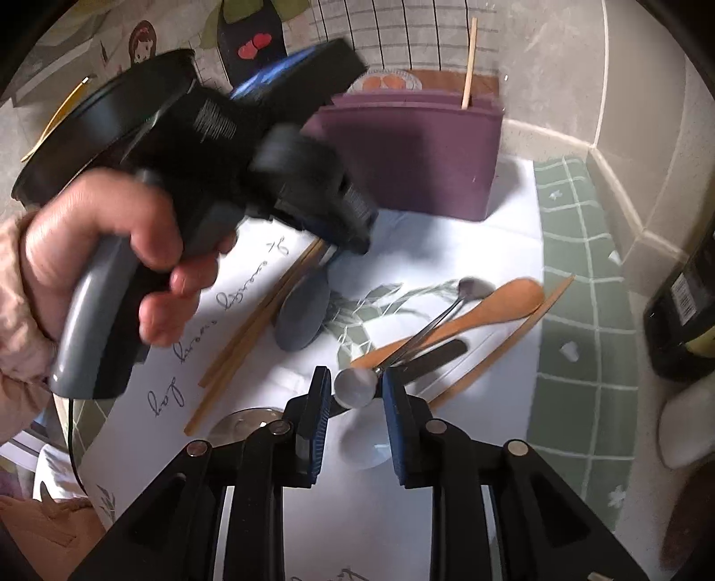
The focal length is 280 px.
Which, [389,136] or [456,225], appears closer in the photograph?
[389,136]

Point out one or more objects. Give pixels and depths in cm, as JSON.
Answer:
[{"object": "black-handled utensil", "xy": [428, 357], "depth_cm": 16.4}, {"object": "metal spoon", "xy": [472, 288], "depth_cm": 19.0}, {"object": "flat wooden stick", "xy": [513, 335], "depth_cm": 16.1}, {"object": "blue spoon", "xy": [301, 320], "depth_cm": 19.1}, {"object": "wooden spoon", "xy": [486, 308], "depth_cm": 17.6}]

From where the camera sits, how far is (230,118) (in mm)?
69

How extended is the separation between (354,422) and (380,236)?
0.517 feet

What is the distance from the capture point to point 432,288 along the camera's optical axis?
196 mm

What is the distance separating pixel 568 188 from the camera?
0.223 metres

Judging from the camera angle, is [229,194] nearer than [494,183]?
Yes

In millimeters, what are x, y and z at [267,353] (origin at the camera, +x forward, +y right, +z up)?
(181, -61, -35)

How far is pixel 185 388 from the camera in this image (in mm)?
172

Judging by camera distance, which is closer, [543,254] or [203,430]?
[203,430]

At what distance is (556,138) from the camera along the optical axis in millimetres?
246

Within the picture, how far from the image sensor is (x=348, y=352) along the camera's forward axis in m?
0.176

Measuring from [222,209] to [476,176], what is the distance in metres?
0.190

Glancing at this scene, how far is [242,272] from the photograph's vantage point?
0.787 ft

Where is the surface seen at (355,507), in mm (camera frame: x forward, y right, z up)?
(115, -1, -106)

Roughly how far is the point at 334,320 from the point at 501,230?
0.169 meters

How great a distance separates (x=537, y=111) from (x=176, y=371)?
1.627 ft

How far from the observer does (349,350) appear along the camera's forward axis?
17.7cm
